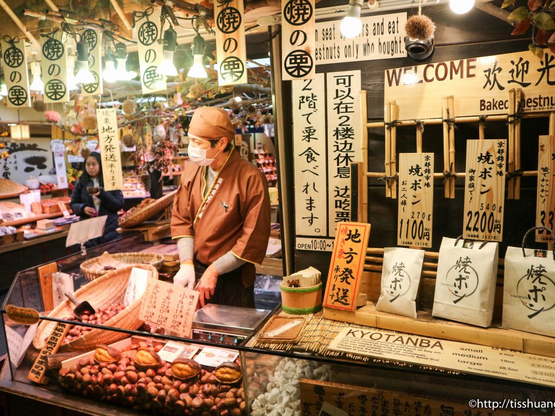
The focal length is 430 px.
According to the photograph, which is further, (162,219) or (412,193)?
(162,219)

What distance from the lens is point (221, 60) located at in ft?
8.66

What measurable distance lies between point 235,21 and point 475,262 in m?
1.90

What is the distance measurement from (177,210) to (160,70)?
1.03 m

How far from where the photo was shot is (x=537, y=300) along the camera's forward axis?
77.0 inches

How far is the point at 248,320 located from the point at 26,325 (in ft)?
4.31

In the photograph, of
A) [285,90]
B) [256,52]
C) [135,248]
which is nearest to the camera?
[285,90]

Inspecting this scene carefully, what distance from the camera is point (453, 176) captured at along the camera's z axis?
228 cm

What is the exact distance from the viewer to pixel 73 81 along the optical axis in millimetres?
3423

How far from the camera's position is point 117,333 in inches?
92.9

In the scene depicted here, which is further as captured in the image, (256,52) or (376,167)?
(256,52)

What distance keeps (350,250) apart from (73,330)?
1.65 m

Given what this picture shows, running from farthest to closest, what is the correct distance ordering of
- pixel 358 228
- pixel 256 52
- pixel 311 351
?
pixel 256 52, pixel 358 228, pixel 311 351

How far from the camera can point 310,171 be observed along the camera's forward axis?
9.09ft

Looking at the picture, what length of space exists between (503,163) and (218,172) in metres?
1.82

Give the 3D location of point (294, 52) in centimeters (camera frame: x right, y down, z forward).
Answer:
(9, -86, 240)

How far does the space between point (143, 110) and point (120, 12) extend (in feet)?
9.36

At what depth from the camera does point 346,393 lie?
1762mm

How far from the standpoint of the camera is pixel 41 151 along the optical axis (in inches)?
379

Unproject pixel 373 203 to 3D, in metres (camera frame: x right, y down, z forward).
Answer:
(0.59, -0.03, 2.67)

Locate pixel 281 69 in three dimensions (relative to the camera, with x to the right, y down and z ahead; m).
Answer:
(0.02, -0.92, 2.87)

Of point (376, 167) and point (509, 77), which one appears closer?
point (509, 77)

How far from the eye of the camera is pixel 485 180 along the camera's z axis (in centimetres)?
215
